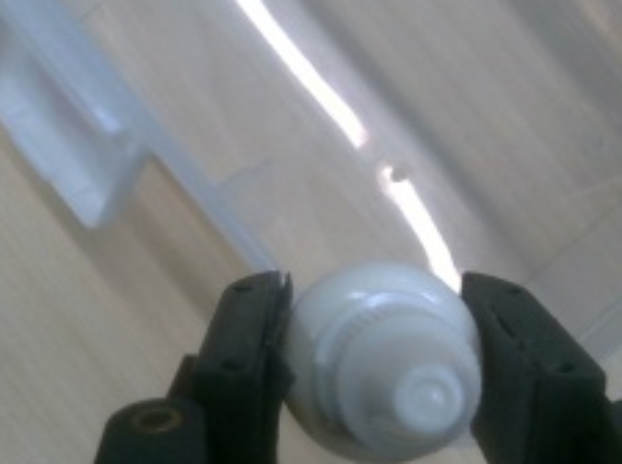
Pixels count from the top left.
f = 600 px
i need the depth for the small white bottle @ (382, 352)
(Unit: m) Approximately 0.079 m
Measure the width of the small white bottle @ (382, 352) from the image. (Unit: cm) Approximately 2.7 cm
